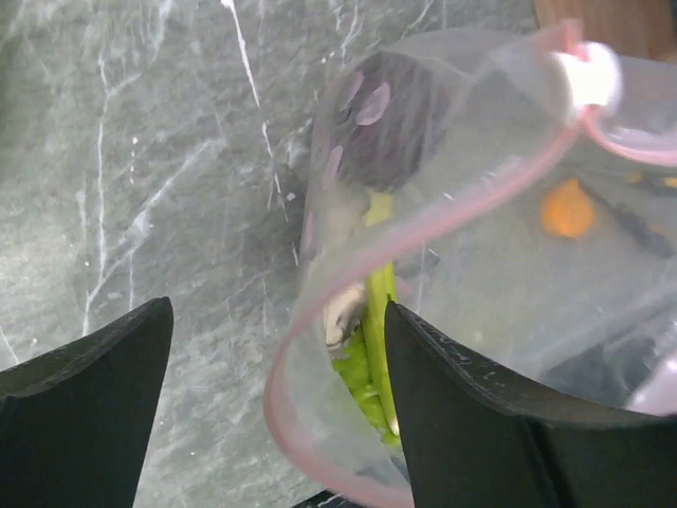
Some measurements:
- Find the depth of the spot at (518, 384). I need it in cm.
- Roughly 8.7 centimetres from the viewpoint.
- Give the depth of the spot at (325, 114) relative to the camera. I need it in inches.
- About 14.9 inches.
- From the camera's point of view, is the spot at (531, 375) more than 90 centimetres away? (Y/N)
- N
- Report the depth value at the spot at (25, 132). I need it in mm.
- 287 millimetres, roughly.
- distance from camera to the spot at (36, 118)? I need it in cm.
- Depth: 29.0 centimetres.
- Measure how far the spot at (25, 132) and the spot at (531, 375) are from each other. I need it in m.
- About 0.521 metres.
